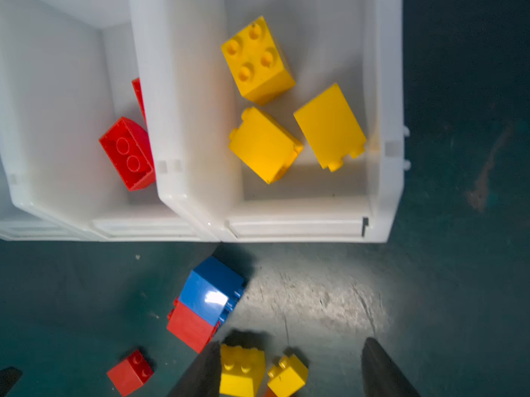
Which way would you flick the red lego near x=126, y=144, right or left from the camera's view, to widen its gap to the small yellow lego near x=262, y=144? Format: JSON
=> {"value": "left"}
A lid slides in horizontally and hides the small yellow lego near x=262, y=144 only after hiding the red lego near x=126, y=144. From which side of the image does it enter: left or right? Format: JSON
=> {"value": "left"}
